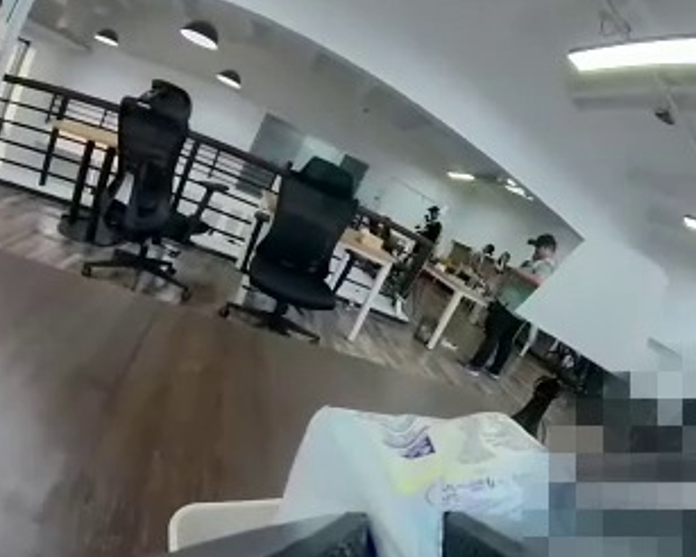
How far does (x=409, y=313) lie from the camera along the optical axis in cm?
426.0

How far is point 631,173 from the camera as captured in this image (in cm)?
396.3

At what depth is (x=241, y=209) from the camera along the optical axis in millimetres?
3444

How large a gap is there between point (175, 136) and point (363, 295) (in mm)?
2533

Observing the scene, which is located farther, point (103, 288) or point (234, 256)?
point (234, 256)

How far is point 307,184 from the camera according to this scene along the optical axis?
7.038 ft

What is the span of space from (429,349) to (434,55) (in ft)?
9.909

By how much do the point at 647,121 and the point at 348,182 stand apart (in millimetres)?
3537

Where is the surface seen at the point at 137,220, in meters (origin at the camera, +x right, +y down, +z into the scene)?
(-1.098, -0.331, 1.729)

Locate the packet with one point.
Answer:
[440, 467]

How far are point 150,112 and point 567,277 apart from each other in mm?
1908

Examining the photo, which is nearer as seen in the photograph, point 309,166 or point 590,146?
point 309,166

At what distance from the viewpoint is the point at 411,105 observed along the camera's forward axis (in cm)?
332.5

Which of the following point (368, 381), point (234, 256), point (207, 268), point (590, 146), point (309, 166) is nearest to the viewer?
point (368, 381)

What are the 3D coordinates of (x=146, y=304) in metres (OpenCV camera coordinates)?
(-0.281, 0.027, 0.457)

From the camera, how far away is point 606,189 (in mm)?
4139

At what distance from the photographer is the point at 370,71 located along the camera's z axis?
10.141 feet

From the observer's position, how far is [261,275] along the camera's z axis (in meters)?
1.856
